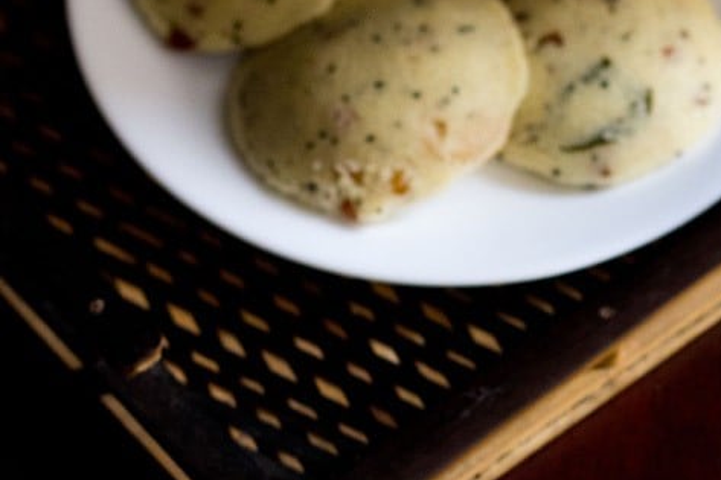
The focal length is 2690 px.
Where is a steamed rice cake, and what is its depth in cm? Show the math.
Pixel: (380, 96)
Edges: (243, 157), (517, 35)
Size in the image = sqrt((517 - 243)**2 + (157 - 35)**2) = 300 px
Physical size ~ 7.5 cm
Distance from the camera = focal length * physical size / size in the image = 2690 * 7.5 / 300 = 67.2 cm
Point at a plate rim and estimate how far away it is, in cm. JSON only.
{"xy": [540, 194], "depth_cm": 67.2}
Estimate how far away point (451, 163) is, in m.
0.667
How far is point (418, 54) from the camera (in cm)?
67.0
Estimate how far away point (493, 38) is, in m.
0.672
